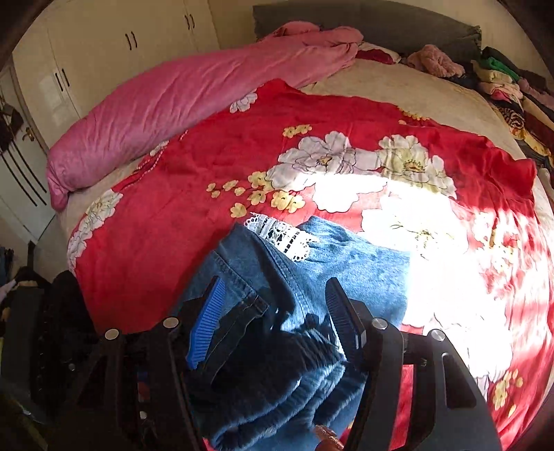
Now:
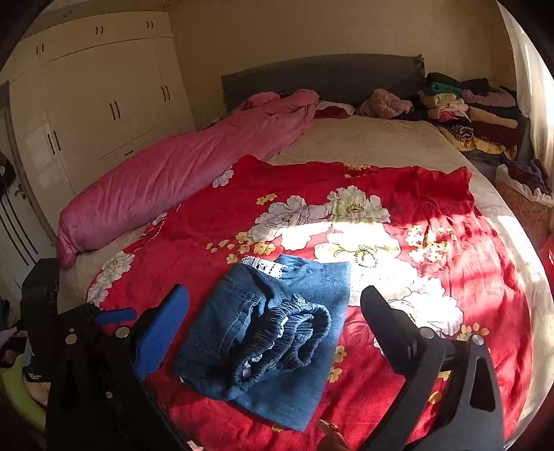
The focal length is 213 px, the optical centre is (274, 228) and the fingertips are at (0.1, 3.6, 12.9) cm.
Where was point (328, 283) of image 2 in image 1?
[380, 285]
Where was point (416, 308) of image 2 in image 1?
[472, 339]
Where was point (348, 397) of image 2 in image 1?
out of view
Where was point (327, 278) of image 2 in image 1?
[381, 276]
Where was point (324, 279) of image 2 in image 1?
[376, 277]
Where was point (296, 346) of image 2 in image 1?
[314, 405]
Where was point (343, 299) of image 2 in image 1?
[397, 315]
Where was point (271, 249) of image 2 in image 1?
[297, 204]
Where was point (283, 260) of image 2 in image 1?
[314, 226]
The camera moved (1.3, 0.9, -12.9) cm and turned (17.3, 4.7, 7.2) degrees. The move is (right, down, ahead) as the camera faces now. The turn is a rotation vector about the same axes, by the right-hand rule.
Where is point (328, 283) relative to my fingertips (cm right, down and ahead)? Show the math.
Same point in image 1: (380, 285)
Lens distortion: large, but it has little effect on this depth
With the camera's turn undone = (380, 285) rotated by (-17.3, -4.7, -7.2) degrees = (382, 343)
Shift in y = 343 - 283 = 60 px
Pixels from centre = 343 - 228 = 115 px
Depth = (focal length × move down - pixels from centre × move ahead) / shift = (213 × 0.9 - 115 × (-12.9)) / 60 = (191.7 - (-1483.5)) / 60 = 1675.2 / 60 = 27.9 cm
Right of the camera ≈ 7.3 cm
Down from the camera ≈ 7.5 cm
From the fingertips = (right, down, depth) - fingertips = (7.3, 7.5, 27.9) - (0.1, 3.6, 12.9) = (7.2, 3.9, 15.0) cm
Between the fingers? no
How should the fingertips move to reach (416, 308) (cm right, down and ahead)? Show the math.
Same point in image 1: (472, 339)
Lens distortion: too large to triangulate
Depth by eye ≈ 22.5 cm
Right of the camera ≈ 19.0 cm
Down from the camera ≈ 10.8 cm
From the fingertips = (right, down, depth) - fingertips = (19.0, 10.8, 22.5) - (0.1, 3.6, 12.9) = (18.9, 7.2, 9.6) cm
Between the fingers? no
